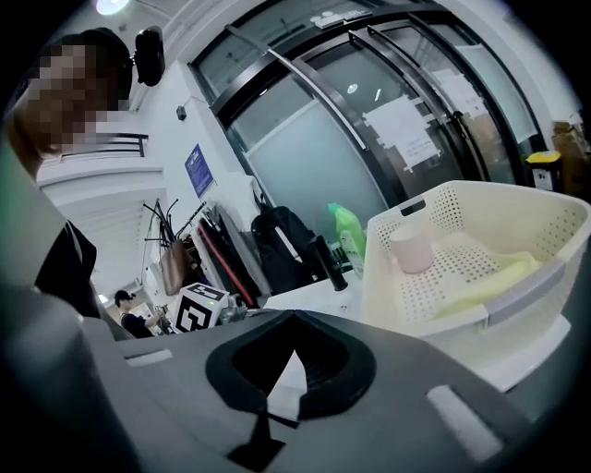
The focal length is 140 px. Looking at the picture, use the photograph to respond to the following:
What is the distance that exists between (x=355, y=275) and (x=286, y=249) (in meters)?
0.392

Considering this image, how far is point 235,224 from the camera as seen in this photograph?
2.703 ft

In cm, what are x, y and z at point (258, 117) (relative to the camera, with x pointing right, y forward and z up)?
(-38.4, 115.8, 126.6)

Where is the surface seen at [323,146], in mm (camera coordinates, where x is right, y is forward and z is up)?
(243, 1048, 790)

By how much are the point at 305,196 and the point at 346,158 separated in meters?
0.481

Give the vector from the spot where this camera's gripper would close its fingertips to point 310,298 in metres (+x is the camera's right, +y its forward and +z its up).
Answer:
(0.060, 0.345, -0.149)

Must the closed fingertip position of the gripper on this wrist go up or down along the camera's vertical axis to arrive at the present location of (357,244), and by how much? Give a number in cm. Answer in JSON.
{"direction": "up", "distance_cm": 4.1}

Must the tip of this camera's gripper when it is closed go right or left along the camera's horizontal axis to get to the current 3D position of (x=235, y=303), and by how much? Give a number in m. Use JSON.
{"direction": "left", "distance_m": 0.088}

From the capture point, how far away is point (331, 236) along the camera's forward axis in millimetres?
1251

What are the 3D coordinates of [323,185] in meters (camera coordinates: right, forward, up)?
(0.246, 1.144, 0.466)

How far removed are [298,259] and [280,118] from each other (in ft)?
4.370

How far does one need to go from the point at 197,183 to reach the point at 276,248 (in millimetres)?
1127

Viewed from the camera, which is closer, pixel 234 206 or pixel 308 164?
pixel 234 206

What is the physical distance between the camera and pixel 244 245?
30.63 inches

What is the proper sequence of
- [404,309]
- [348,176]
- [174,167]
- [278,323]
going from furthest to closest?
[174,167] > [348,176] > [404,309] > [278,323]

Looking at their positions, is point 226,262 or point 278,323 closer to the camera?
point 278,323

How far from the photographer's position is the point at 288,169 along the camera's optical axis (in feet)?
3.931

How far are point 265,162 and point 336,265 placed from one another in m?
1.258

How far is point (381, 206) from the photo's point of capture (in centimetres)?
103.1

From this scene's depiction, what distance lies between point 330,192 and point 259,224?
71.2cm

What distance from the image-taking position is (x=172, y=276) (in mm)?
702

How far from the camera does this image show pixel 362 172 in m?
1.009

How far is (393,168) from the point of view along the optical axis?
2.903 feet

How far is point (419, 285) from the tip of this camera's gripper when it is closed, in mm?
298

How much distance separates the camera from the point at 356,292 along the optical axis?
352 millimetres

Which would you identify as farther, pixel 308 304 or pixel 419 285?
pixel 308 304

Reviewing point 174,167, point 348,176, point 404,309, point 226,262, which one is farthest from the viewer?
point 174,167
